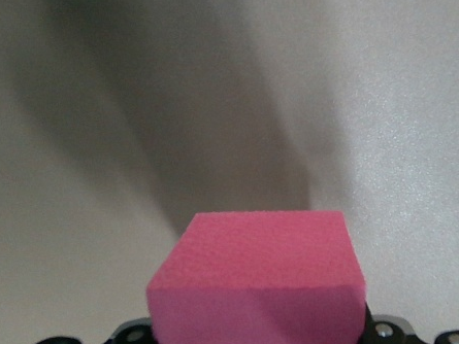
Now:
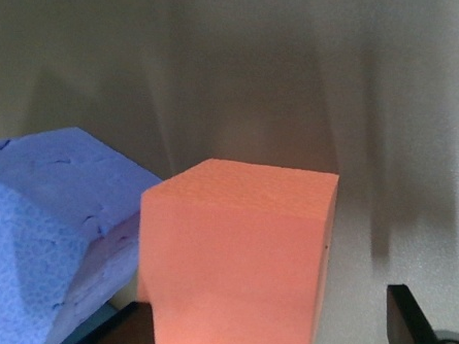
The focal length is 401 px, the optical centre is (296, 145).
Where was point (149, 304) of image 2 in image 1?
on the gripper
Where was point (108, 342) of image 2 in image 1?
on the gripper
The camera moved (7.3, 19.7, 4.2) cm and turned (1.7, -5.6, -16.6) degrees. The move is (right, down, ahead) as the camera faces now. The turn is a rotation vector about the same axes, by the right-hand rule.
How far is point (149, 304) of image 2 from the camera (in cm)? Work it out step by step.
Match in image 1: it moves with the camera, so can't triangulate
Depth by eye: about 13.2 cm
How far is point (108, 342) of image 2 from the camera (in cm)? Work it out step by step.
Match in image 1: it moves with the camera, so can't triangulate
Depth by eye: about 11.5 cm
